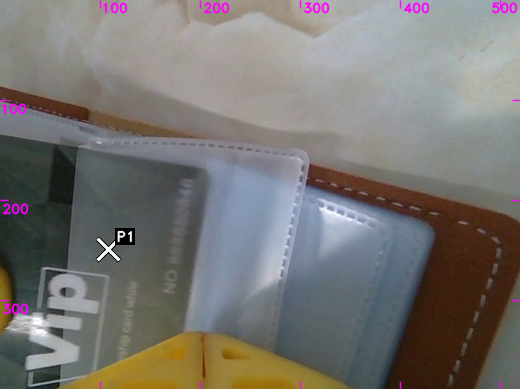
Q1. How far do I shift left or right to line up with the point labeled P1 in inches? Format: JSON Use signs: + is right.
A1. {"right_in": -0.8}

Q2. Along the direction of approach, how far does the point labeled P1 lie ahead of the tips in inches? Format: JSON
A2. {"answer_in": 0.3}

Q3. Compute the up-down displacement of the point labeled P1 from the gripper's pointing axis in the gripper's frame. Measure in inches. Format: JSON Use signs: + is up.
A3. {"up_in": 0.9}

